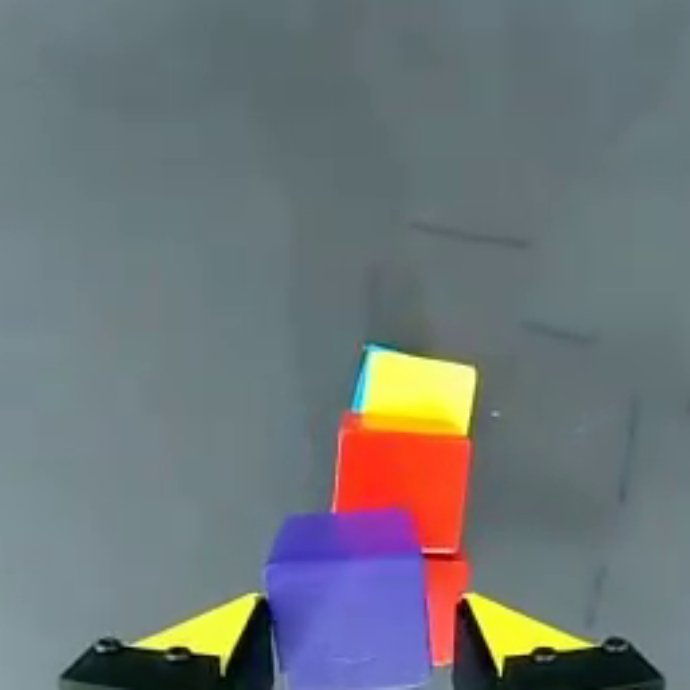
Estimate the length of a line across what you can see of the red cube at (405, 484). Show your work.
Real size ≈ 3.1 cm
Endpoints: (336, 475), (466, 492)
Size in pixels = √((466 - 336)² + (492 - 475)²) = 131 px
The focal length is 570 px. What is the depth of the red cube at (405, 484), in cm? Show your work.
Distance = focal length × real size / size in pixels = 570 × 3.1 / 131 = 13.5 cm
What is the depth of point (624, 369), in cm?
24.8
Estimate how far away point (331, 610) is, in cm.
9.6
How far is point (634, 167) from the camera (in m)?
0.239
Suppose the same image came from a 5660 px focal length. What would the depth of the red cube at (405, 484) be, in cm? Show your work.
Distance = focal length × real size / size in pixels = 5660 × 3.1 / 131 = 133.9 cm
